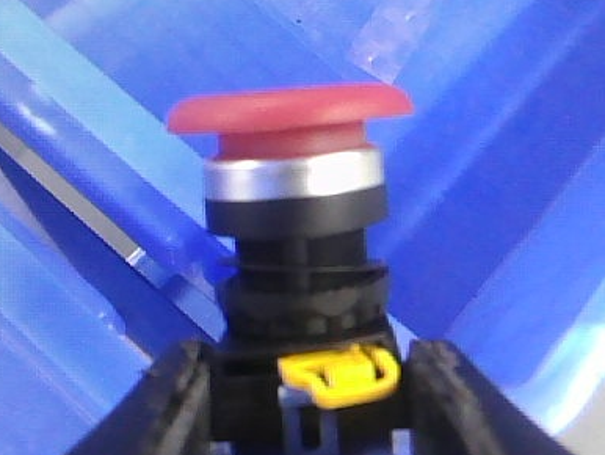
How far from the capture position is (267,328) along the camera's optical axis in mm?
105

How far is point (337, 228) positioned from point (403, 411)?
0.027 meters

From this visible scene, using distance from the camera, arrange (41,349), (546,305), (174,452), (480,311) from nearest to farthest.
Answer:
(174,452) < (41,349) < (546,305) < (480,311)

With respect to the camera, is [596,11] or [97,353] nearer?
[97,353]

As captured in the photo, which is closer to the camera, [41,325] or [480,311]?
[41,325]

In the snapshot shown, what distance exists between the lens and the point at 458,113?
1.373 ft

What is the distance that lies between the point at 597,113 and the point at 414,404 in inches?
14.50

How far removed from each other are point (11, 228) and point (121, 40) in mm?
218

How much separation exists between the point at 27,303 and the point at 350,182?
0.123m

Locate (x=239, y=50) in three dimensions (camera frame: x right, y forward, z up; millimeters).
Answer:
(-34, 410, 94)

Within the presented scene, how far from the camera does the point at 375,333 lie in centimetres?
10.5

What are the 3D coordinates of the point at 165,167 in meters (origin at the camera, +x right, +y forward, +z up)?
(-0.038, 0.211, 0.017)

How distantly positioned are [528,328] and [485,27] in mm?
245

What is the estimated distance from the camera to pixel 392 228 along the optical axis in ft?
1.281

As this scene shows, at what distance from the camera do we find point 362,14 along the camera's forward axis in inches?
16.96

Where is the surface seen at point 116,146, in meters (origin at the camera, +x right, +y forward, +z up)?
(-0.051, 0.211, 0.022)

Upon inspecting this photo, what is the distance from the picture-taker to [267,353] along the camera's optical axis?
0.103m

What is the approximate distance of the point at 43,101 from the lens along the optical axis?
0.227m

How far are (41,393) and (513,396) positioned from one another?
21.5 cm

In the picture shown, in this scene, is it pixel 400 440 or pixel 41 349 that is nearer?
pixel 400 440

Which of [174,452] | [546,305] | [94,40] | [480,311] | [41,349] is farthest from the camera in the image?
[94,40]

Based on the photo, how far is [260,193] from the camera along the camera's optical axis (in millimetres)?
101

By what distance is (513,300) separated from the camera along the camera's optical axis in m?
0.299
